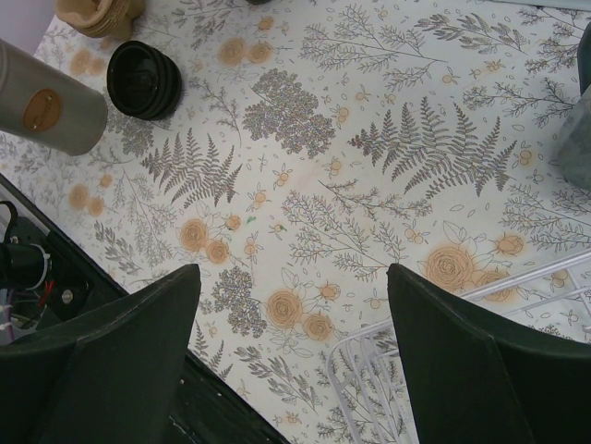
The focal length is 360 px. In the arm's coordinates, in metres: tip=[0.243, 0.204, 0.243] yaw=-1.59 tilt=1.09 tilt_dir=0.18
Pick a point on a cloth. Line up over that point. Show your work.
Cloth: at (290, 268)
Going straight down, the gripper lands at: (378, 284)
Error right in the picture ≈ -0.093 m
Error up in the picture ≈ 0.017 m
Picture right, in the arm's axes = (cos(yaw), sin(yaw)) = (cos(-1.59), sin(-1.59)) = (-0.019, -1.000)
Picture up, in the arm's axes = (-sin(yaw), cos(yaw)) = (1.000, -0.019)
Move = error right * picture right + error up * picture up = -0.093 * (-0.019, -1.000) + 0.017 * (1.000, -0.019) = (0.019, 0.093) m
Goal = tip + move = (0.243, 0.204) + (0.019, 0.093) = (0.262, 0.297) m
Length of the move = sqrt(0.019^2 + 0.093^2) = 0.095 m
Lined up to begin with (within 0.02 m)? 0.095 >= 0.02, so no
